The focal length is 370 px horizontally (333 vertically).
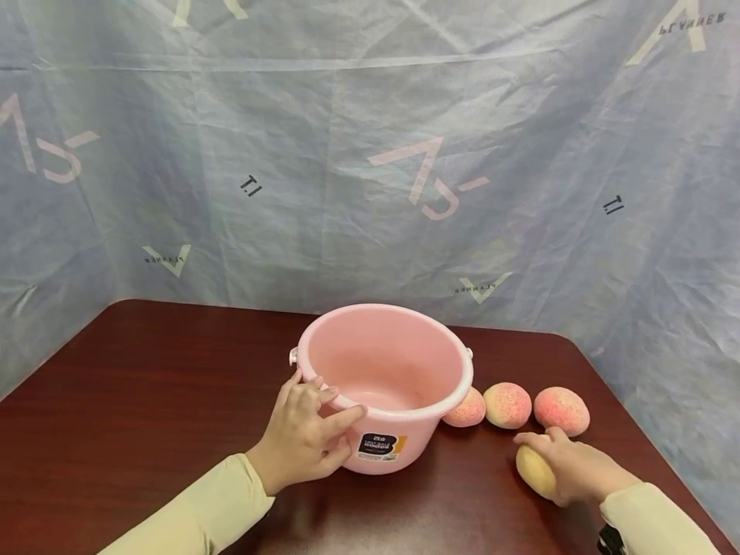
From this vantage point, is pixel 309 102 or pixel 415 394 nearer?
pixel 309 102

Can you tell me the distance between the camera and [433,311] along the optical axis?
0.78m

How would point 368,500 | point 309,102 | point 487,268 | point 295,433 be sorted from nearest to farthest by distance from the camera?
point 295,433 → point 368,500 → point 309,102 → point 487,268

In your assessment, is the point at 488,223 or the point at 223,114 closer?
the point at 223,114

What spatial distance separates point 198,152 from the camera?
1.852ft

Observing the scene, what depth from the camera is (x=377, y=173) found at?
0.57 meters

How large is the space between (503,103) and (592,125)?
0.547 feet

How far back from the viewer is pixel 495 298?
0.78 metres

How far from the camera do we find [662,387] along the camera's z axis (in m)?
0.60

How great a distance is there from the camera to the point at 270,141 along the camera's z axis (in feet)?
1.82

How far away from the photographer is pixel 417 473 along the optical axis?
50.1cm

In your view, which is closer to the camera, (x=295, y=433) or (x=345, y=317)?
(x=295, y=433)

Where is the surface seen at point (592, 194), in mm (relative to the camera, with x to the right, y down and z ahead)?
(380, -158, 639)

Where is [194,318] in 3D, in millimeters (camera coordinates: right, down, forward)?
(-375, 99, 768)

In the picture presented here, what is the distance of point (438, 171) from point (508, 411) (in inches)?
16.32

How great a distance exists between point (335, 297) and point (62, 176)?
515mm

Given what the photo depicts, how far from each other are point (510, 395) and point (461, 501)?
0.18 metres

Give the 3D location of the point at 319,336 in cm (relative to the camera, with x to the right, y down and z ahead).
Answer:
(-7.5, 9.6, 53.4)

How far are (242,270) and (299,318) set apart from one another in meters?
0.18

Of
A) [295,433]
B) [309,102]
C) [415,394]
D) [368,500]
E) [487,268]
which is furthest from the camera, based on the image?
[487,268]

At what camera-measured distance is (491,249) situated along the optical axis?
69.1 cm

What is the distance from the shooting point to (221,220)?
637 millimetres

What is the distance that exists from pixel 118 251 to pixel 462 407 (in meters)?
0.70
